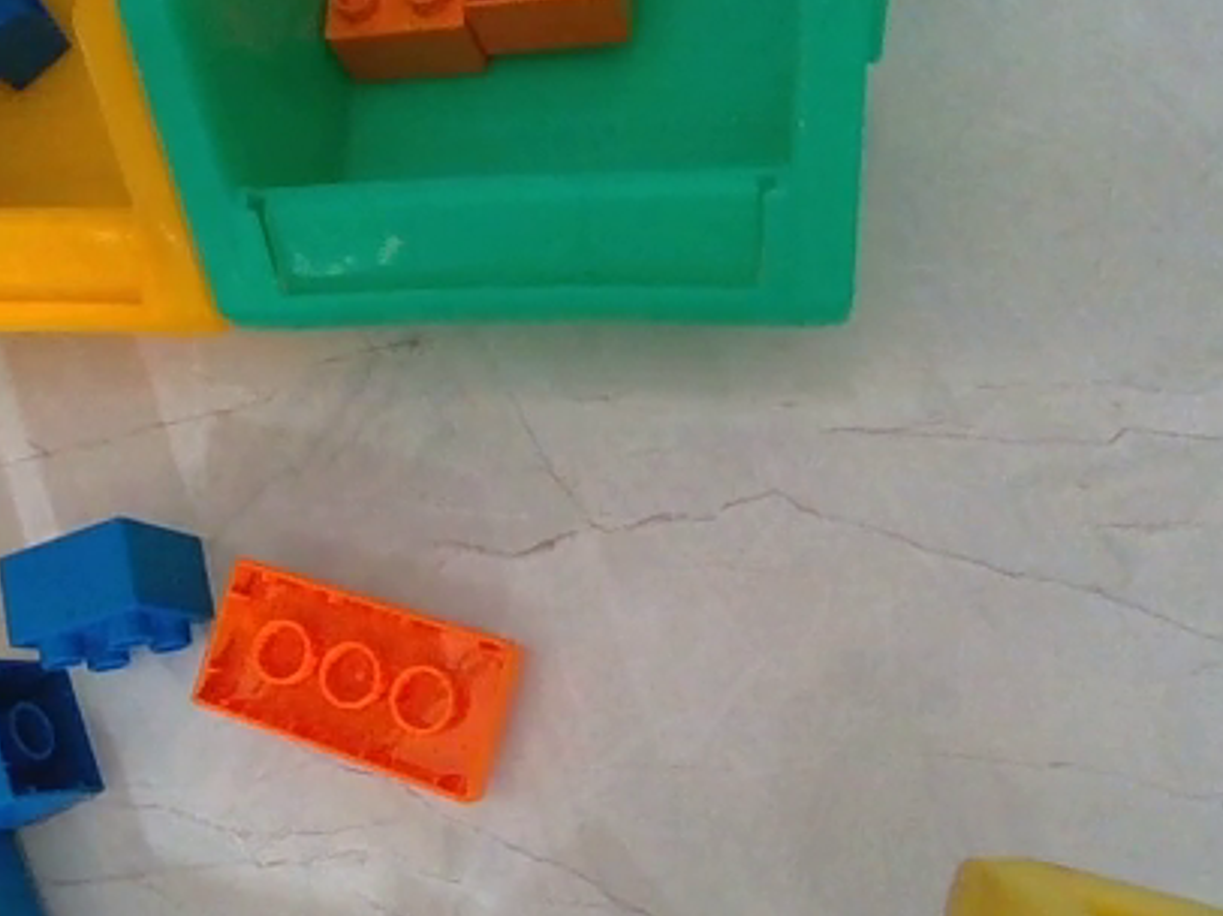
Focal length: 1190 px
Query: Let me know the depth of the item at (353, 679). [m] Just the number.
Result: 0.240
Query: Can you estimate how long the item at (353, 679) is? [m] Just the number.
Result: 0.065
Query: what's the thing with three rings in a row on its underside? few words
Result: upside-down orange toy brick
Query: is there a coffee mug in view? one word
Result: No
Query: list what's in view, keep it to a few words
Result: green bin, yellow bin, orange and blue toy bricks, part of a yellow object
Query: In this image, is the item at (353, 679) narrower than 0.013 meters?
Result: no
